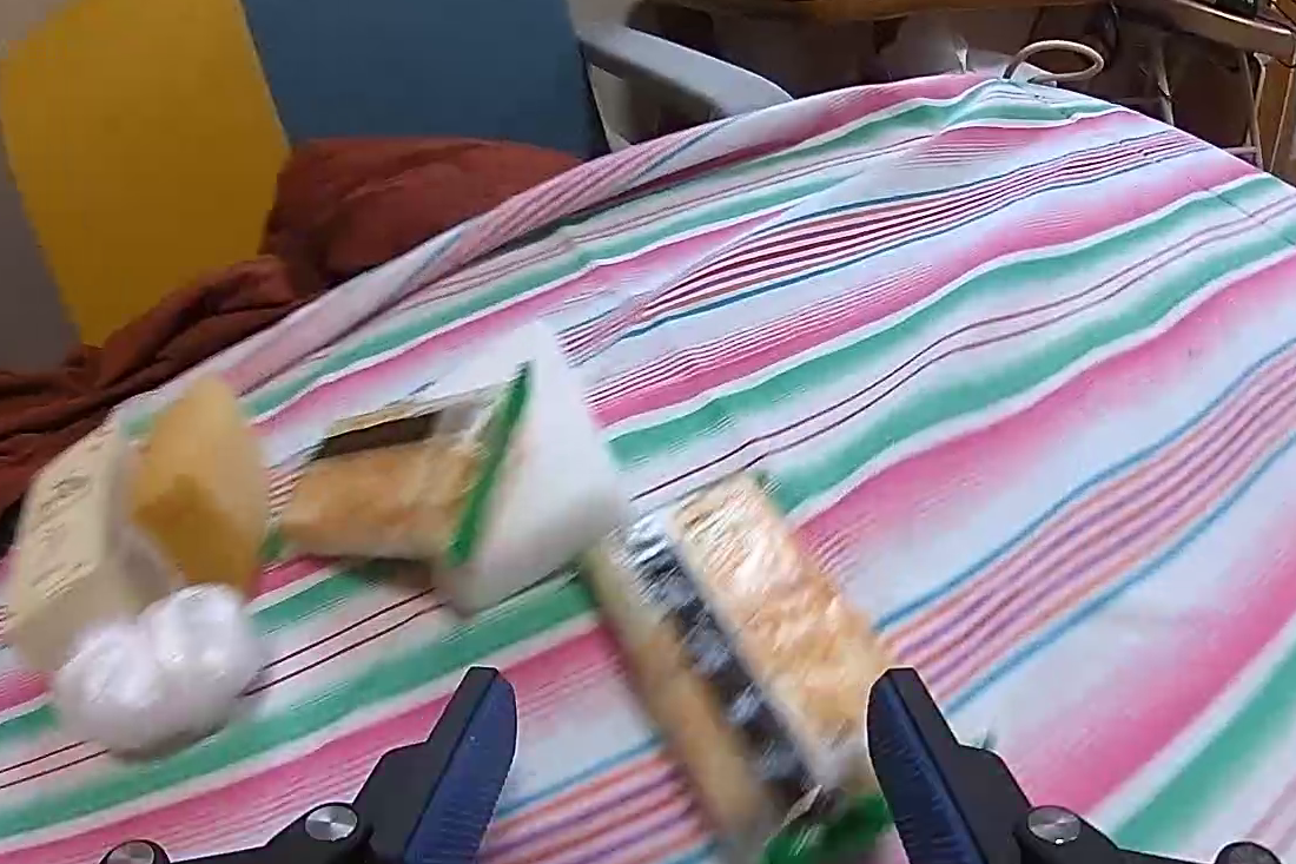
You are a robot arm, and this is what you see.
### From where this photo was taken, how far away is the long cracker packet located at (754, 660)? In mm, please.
147 mm.

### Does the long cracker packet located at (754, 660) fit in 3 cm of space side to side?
No.

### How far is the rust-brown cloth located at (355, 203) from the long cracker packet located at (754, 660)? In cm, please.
50.3 cm.

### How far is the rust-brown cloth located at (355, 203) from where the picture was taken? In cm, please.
48.6 cm.

